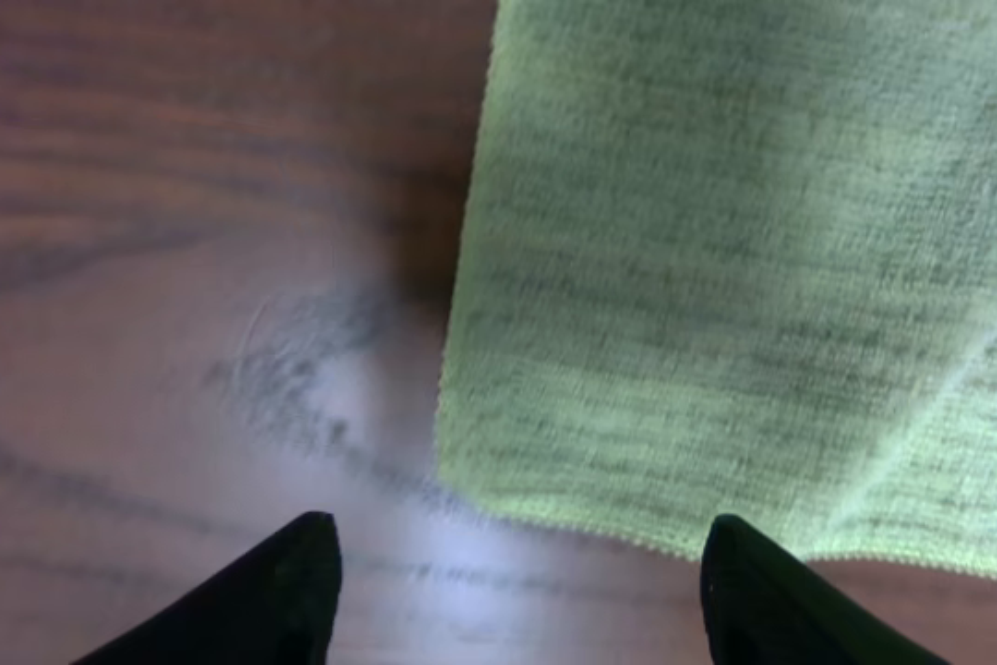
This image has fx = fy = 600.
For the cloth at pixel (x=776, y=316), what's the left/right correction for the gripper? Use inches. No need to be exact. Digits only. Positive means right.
2
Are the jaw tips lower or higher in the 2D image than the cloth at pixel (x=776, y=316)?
lower
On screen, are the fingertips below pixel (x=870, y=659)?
no
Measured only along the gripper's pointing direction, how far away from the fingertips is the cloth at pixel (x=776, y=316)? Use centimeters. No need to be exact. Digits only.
5
